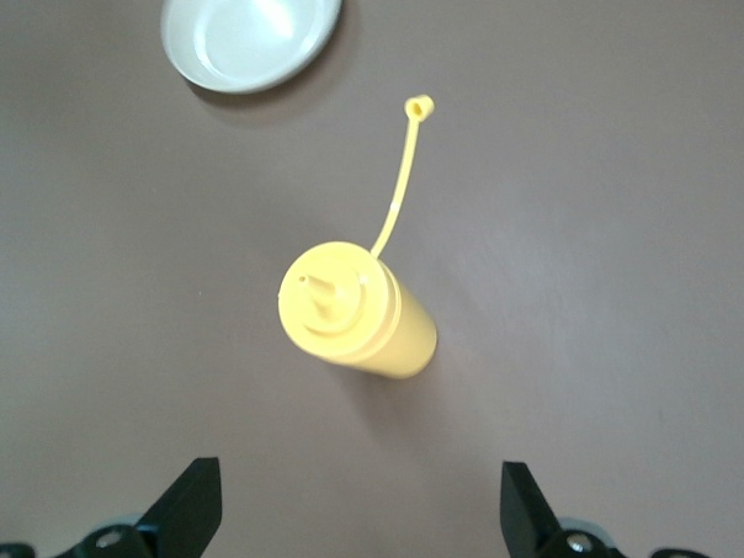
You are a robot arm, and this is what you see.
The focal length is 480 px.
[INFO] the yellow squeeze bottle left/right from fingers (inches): left 0.3
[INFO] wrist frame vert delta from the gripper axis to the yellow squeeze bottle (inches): up 1.7
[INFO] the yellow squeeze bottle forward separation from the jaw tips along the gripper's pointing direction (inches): 3.0
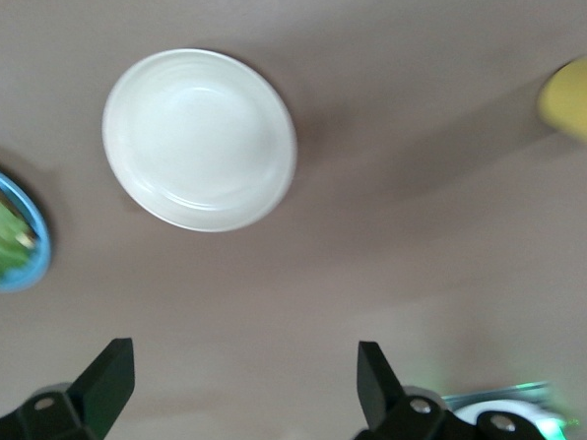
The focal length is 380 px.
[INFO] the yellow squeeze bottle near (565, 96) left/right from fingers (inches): right 10.8
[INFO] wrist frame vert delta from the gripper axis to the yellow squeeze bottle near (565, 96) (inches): up 5.5
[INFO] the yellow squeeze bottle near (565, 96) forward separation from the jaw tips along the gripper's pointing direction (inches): 7.4
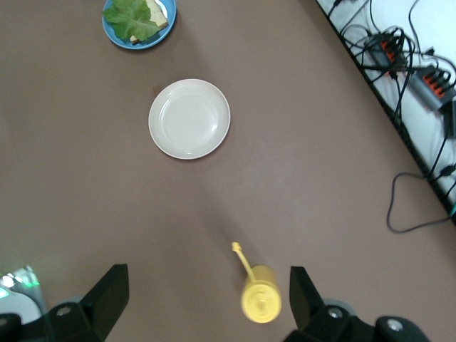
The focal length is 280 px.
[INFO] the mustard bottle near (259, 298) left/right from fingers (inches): right 2.4
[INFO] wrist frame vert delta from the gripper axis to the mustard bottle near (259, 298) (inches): down 7.0
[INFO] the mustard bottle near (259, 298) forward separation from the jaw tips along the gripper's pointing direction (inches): 10.3
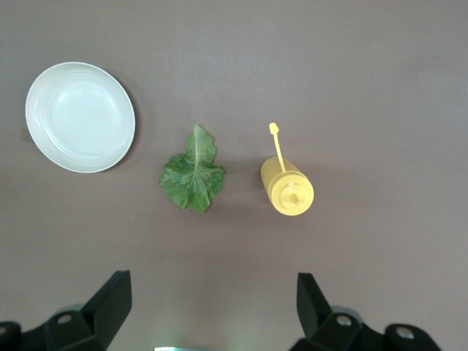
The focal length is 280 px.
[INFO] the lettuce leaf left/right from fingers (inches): left 2.7
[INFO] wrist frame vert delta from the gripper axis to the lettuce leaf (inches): up 0.9
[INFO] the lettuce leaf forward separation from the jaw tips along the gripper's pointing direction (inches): 15.2
